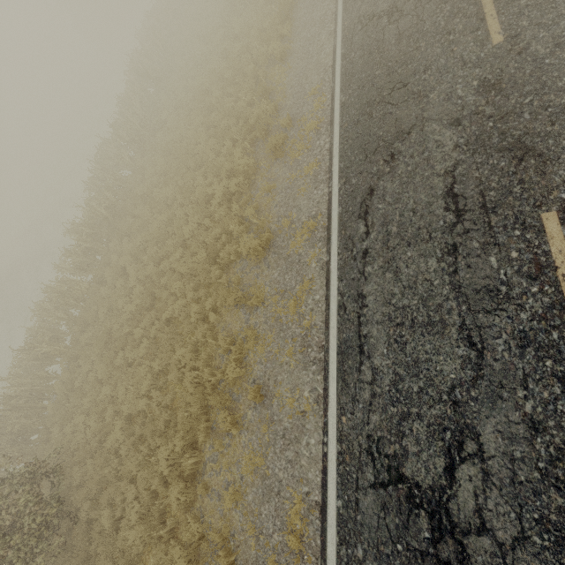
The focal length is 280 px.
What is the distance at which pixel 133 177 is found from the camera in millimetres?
15734

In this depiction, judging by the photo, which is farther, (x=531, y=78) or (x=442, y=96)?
(x=442, y=96)

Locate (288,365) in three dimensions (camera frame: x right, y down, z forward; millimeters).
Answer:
(130, 1893, 6410)

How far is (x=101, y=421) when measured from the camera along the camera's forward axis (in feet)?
33.1

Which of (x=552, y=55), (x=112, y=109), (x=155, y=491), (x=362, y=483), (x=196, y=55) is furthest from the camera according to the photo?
(x=112, y=109)

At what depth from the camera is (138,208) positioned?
1394cm

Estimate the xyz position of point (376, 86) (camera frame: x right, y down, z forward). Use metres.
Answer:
(2.47, -5.17, 7.43)

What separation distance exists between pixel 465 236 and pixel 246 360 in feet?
17.8

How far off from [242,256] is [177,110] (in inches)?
545

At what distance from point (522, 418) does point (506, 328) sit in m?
1.21

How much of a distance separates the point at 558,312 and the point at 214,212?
9.58 meters

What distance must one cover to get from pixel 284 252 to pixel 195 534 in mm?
6747

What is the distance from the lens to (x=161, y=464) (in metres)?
7.01

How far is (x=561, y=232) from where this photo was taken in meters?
4.17

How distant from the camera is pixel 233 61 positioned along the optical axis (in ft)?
41.1

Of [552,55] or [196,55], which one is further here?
[196,55]

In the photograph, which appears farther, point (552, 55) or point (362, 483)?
point (552, 55)

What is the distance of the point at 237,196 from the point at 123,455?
892 centimetres

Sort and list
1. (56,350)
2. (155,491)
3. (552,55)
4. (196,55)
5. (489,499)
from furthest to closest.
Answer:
(196,55), (56,350), (155,491), (552,55), (489,499)

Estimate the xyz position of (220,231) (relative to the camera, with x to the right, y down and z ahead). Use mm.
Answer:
(-2131, -1738, 9672)

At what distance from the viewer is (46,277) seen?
70.6 feet

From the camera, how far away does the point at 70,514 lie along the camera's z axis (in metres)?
8.55
